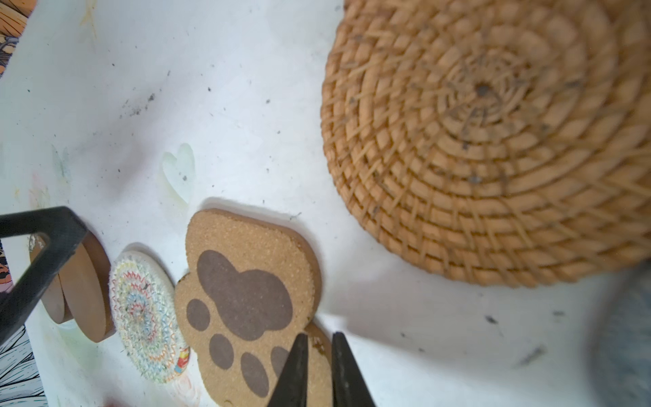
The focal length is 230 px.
1. Do you know how far the fingertips are from the paw-print coaster @ x=247, y=295?
From the end effector fingertips to the paw-print coaster @ x=247, y=295 it is 0.05 m.
2. Looking at the image, how far left or right of the fingertips is the rattan round?
The horizontal offset in the image from the tool tip to the rattan round is 0.05 m right.
3. Would a 0.019 m advance of the TCP along its approach vector fall short of the rattan round? Answer yes or no.
no
